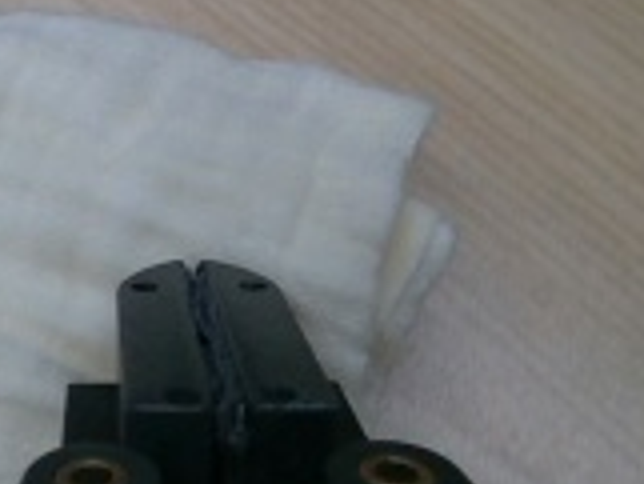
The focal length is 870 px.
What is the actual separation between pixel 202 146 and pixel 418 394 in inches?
1.64

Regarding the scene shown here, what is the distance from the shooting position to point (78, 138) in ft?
0.338

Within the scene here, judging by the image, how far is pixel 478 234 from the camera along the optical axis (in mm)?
132

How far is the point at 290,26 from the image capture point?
143 millimetres

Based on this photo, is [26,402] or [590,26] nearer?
[26,402]

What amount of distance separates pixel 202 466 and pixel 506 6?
103 mm

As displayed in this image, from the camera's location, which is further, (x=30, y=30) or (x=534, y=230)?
(x=534, y=230)

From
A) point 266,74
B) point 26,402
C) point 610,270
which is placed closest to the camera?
point 26,402

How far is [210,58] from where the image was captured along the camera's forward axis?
4.37 inches

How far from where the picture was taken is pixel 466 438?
11.8 cm

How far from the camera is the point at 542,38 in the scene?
149mm

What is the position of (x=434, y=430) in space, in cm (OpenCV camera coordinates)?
(1.4, 2.4, 11.8)

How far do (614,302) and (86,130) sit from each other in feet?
0.249

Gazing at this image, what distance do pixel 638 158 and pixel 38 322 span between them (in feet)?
0.304

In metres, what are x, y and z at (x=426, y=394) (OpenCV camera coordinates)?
(0.013, 0.020, 0.117)

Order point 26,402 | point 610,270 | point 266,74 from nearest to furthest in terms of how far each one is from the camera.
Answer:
point 26,402
point 266,74
point 610,270

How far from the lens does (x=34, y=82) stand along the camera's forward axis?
4.12 inches

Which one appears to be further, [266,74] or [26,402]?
[266,74]

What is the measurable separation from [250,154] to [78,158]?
0.021 meters

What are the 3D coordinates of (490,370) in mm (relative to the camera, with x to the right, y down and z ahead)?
(21, 17, 123)

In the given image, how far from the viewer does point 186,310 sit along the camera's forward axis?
0.295ft

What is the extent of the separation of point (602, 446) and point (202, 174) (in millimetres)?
63

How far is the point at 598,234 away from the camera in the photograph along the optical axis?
5.32 inches
